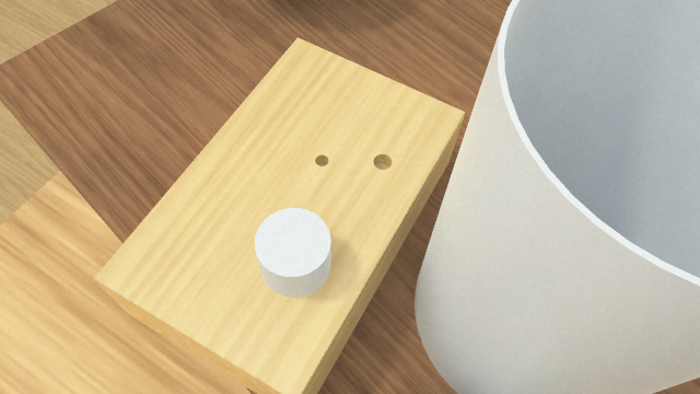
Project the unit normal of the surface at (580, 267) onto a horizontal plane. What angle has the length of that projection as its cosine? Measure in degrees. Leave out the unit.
0
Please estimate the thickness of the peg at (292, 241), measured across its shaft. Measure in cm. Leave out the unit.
3.5
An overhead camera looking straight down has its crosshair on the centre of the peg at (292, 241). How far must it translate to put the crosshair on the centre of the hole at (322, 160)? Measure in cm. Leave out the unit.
6.2
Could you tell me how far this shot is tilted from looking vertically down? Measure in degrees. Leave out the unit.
30
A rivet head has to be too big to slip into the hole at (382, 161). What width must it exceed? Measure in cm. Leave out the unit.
1.0
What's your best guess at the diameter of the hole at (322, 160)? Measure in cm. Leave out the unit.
0.7
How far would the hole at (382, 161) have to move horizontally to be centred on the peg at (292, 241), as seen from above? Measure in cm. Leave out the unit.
7.6
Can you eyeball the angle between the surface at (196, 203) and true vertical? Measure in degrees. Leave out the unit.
90
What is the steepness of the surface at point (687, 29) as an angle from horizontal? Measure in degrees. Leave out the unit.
89
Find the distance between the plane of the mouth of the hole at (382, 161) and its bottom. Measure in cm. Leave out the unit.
1.0
